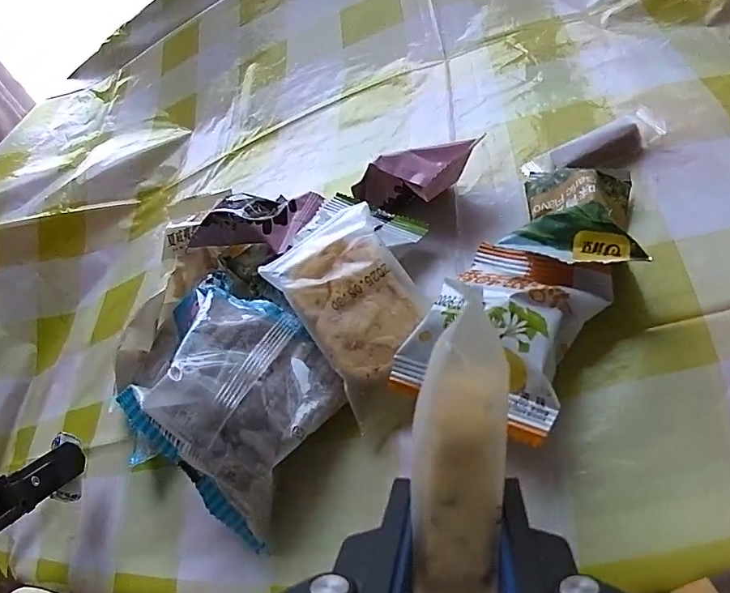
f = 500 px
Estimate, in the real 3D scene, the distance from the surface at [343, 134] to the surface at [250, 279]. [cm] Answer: approx. 13.2 centimeters
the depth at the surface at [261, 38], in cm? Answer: approx. 44.4 centimeters
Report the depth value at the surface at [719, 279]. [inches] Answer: approx. 5.7 inches
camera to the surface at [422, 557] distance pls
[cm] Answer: approx. 9.6 centimeters
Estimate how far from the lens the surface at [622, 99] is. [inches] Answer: approx. 8.8 inches
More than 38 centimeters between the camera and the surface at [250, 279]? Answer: no
